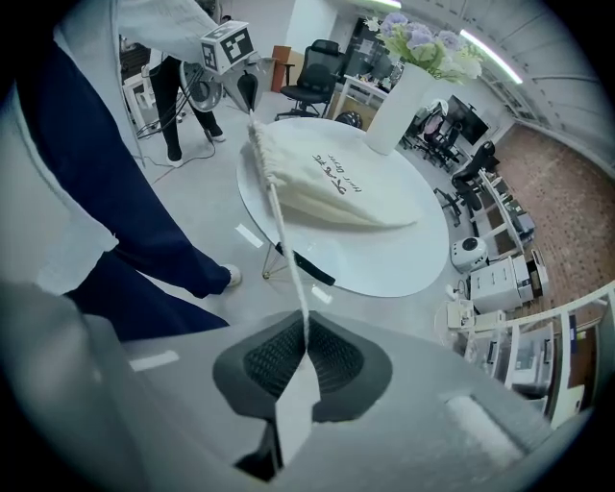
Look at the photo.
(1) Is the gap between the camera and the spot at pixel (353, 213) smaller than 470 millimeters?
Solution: Yes.
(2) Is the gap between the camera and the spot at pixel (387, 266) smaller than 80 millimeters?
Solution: No.
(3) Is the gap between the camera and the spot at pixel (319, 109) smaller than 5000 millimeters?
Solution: Yes.
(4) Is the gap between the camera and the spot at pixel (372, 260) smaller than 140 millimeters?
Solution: No.
